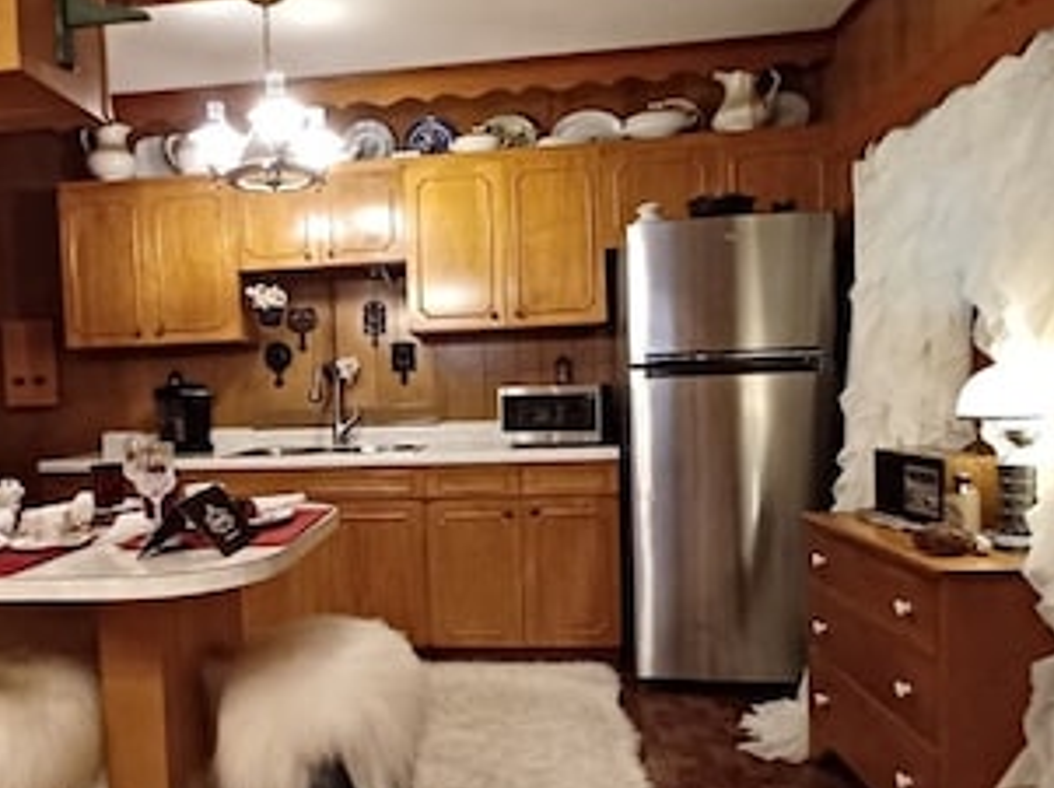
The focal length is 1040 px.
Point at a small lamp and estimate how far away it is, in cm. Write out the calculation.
Pixel: (1010, 443)
Endpoints: (999, 365), (1020, 548)
Apparent span = √((1020 - 999)² + (548 - 365)²) = 184 px
Real span ≈ 39.4 cm
Distance = focal length · real span / apparent span = 1040 · 39.4 / 184 = 222.7 cm
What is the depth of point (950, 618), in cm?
211.1
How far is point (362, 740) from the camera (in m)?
1.83
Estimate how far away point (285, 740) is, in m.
1.82
